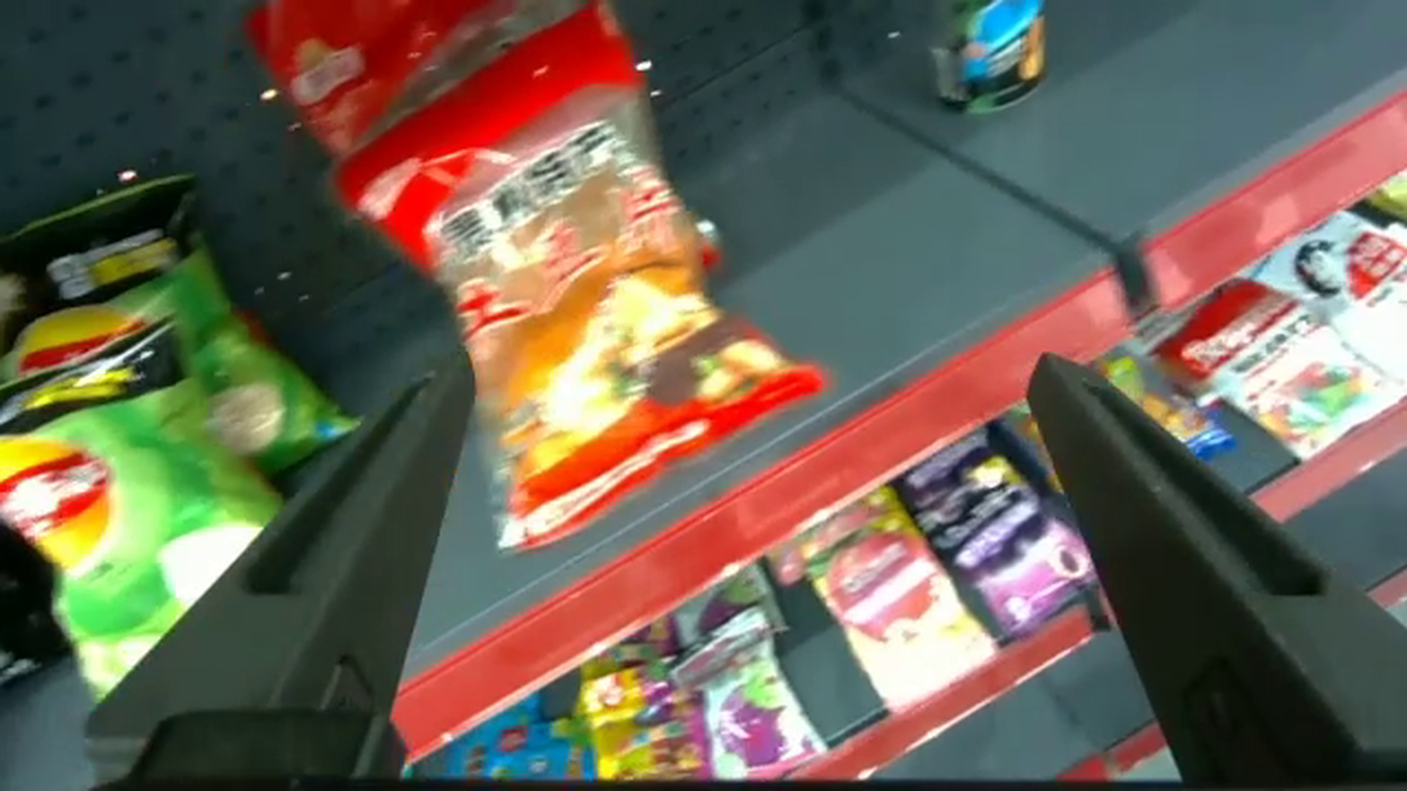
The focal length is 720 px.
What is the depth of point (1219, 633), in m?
0.079
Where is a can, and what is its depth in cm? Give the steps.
Pixel: (990, 47)
Opposite edges: (935, 57), (1043, 57)
Size in the image = 1043 - 935 = 108 px
Physical size ~ 6.6 cm
Depth = focal length * physical size / size in the image = 720 * 6.6 / 108 = 44.0 cm
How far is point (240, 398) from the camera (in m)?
0.487
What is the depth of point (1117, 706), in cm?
94.6
